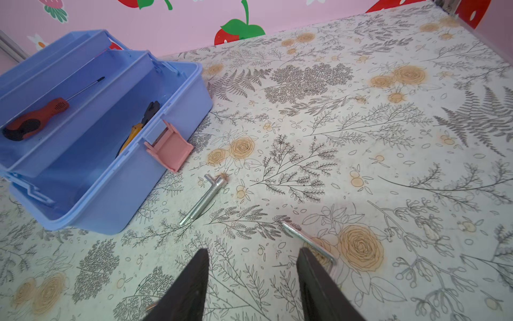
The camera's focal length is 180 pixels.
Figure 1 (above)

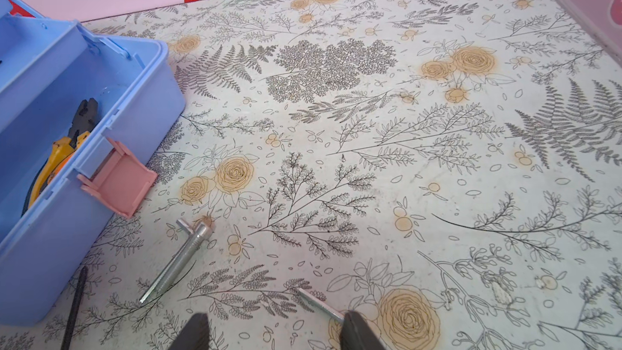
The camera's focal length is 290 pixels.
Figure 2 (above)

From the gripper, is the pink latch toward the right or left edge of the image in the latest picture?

Left.

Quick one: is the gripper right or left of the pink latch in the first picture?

Right.

